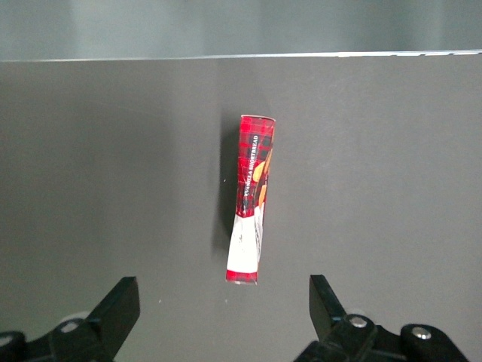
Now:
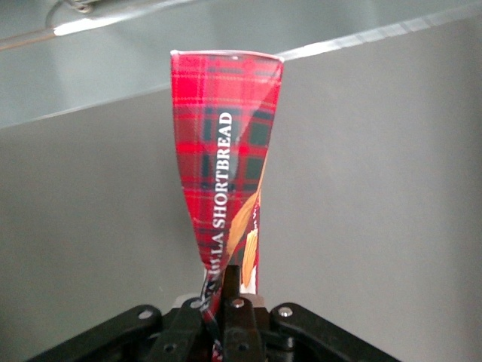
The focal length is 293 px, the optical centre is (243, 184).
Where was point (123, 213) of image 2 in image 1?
[133, 203]
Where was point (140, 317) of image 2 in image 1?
on the gripper
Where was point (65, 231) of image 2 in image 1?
[56, 209]
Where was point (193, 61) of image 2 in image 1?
moved
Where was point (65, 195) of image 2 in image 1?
[63, 167]
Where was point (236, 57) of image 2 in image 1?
moved
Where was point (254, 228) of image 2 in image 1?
moved
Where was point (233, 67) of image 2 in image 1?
moved
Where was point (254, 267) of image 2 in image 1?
moved
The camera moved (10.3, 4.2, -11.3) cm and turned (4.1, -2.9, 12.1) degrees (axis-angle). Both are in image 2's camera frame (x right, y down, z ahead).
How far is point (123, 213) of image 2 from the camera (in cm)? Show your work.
Same point in image 1: (133, 203)
Lens distortion: small
With the camera's turn undone = (133, 203) rotated by (-4.1, 2.9, -12.1) degrees = (157, 245)
Shift in x = 157 - 123 = 34 px
Pixels from centre = 157 - 243 = -86 px
Depth = (focal length × move right - pixels from centre × move ahead) / shift = (293 × 10.3 - (-86) × (-11.3)) / 34 = (3017.9 - 971.8) / 34 = 2046.1 / 34 = 60.2 cm
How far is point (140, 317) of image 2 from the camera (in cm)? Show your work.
Same point in image 1: it moves with the camera, so can't triangulate
Estimated depth ≈ 10.6 cm
